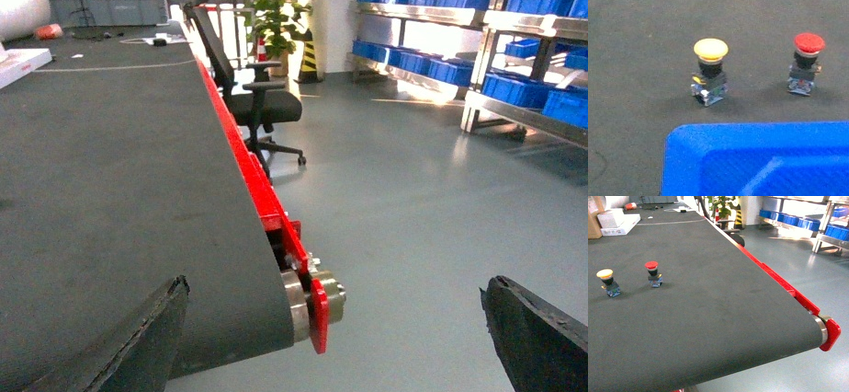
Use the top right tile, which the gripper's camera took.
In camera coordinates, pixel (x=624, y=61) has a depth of 59.6 cm.
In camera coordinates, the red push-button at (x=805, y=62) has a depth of 51.2 cm.
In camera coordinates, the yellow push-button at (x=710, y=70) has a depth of 48.7 cm.
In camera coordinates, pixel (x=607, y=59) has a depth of 60.2 cm.
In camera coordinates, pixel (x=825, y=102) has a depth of 53.1 cm.
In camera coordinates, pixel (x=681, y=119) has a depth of 49.4 cm.
